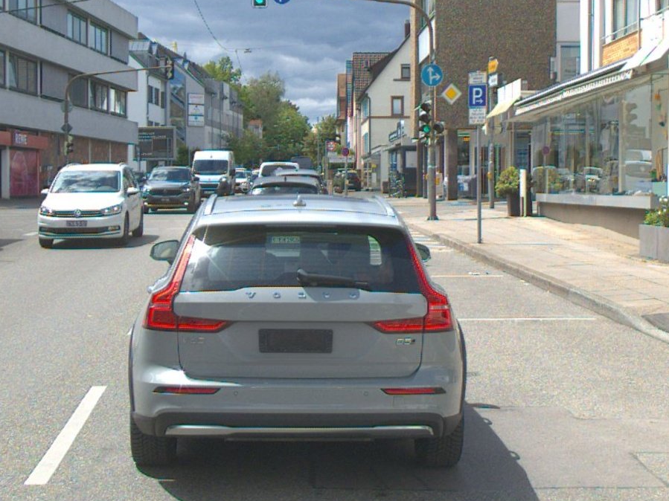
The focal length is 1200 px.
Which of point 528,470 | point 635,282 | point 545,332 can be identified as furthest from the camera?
point 635,282

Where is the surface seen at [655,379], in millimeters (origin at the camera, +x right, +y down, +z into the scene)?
(2575, 982, 9737)

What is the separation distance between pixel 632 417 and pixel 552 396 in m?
0.92

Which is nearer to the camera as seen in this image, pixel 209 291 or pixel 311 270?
pixel 209 291

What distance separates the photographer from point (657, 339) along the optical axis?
1189cm

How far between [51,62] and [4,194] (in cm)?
896

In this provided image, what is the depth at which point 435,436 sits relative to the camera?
5.91 m

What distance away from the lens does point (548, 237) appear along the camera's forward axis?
2465 cm

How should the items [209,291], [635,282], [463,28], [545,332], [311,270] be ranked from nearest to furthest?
[209,291] < [311,270] < [545,332] < [635,282] < [463,28]

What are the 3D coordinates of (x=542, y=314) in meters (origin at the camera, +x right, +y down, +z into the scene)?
(2.39, 0.70, 13.93)

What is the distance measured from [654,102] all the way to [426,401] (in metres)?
19.8

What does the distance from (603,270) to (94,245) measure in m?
11.8

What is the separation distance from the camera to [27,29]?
6039cm

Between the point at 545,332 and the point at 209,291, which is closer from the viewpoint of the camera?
the point at 209,291

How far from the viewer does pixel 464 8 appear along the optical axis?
164 feet

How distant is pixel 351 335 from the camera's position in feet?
19.5

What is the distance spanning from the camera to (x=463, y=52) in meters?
50.2

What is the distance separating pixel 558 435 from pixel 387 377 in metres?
2.15

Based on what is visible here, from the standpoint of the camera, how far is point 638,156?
2445cm

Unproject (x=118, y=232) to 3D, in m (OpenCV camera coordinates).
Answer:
(-4.44, -0.35, 24.67)

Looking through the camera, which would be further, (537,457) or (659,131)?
(659,131)

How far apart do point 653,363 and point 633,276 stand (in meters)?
6.09

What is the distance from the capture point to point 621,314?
13.5m
